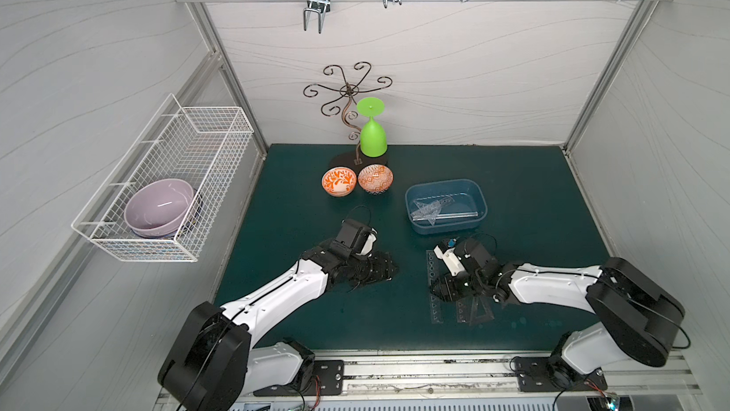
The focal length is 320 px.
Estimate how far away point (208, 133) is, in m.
0.820
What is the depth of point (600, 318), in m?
0.473
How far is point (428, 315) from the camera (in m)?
0.848
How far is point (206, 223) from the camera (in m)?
0.629
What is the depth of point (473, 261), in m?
0.702
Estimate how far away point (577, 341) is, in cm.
61.3
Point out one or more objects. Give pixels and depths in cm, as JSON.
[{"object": "blue plastic storage box", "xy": [437, 206], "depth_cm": 105.2}, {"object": "thin clear straight ruler", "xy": [430, 216], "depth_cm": 102.4}, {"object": "green plastic goblet", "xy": [373, 140], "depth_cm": 94.0}, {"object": "brown metal cup stand", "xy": [355, 159], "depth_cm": 115.5}, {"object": "aluminium base rail", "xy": [465, 376], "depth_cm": 76.8}, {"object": "white wire basket", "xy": [191, 157], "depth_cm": 77.0}]
